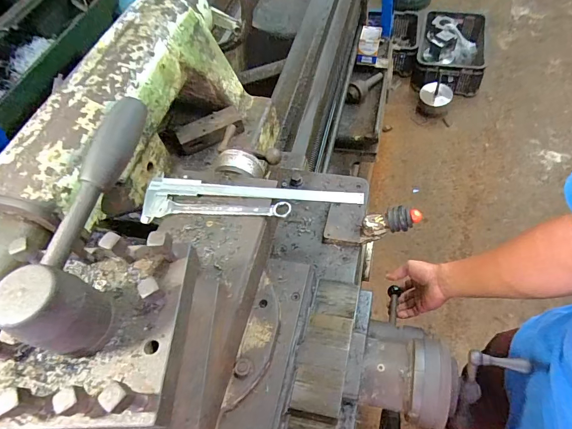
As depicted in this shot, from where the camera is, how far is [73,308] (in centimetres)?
25.9

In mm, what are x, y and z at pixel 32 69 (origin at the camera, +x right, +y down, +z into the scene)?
(-1248, -721, 1981)

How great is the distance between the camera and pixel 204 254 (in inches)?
18.05

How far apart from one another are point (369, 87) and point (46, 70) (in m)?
1.70

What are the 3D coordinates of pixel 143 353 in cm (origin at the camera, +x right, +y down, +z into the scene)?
(-10.4, 10.3, 28.6)

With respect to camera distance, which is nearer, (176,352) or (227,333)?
(176,352)

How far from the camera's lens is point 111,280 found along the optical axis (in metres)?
0.32

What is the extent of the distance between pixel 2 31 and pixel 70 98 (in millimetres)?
1743

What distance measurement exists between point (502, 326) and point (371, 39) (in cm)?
118.2

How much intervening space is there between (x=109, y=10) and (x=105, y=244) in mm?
2707

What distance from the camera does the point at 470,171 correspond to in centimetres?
166.5

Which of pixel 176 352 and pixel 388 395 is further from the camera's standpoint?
pixel 388 395

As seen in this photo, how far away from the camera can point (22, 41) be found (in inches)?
78.22

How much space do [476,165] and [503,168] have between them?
122mm

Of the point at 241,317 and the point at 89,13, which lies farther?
the point at 89,13

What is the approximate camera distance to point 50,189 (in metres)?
0.41

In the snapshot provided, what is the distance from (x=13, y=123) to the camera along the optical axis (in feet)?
6.30

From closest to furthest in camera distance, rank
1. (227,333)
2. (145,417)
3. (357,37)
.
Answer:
1. (145,417)
2. (227,333)
3. (357,37)

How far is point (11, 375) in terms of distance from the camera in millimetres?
293

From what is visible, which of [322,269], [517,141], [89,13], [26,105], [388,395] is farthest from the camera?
[89,13]

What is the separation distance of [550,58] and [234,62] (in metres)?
1.84

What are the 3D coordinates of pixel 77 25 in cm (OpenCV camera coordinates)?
(-115.2, -105.6, 219.8)

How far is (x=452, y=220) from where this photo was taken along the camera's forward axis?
1575 mm
